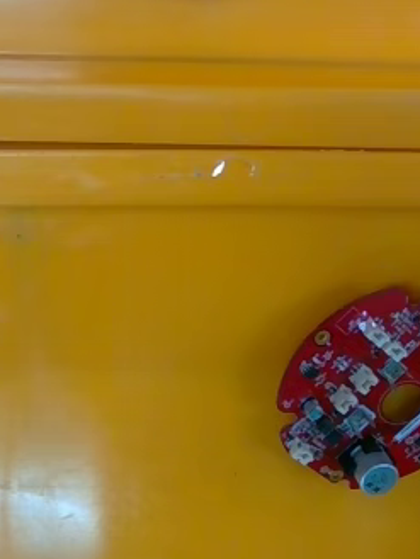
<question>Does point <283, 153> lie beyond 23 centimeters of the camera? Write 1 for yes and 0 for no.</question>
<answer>0</answer>
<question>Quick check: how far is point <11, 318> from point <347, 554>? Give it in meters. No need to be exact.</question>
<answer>0.18 meters.</answer>
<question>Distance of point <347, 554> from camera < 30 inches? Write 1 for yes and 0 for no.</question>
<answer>1</answer>
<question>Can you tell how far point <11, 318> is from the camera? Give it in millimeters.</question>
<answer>255 millimeters.</answer>
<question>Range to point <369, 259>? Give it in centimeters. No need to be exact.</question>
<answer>26 centimeters.</answer>
